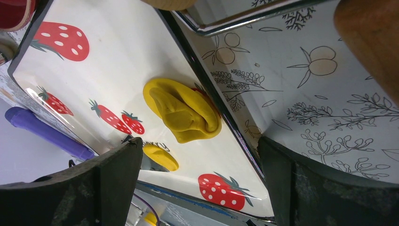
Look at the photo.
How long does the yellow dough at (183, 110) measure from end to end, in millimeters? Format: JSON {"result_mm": 55}
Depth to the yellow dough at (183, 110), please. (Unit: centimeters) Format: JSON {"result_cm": 13.4}
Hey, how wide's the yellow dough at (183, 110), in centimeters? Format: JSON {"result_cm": 3.2}
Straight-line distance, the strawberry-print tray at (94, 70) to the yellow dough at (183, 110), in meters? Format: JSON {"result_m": 0.111}
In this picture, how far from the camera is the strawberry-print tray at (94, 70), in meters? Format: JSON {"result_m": 0.189}
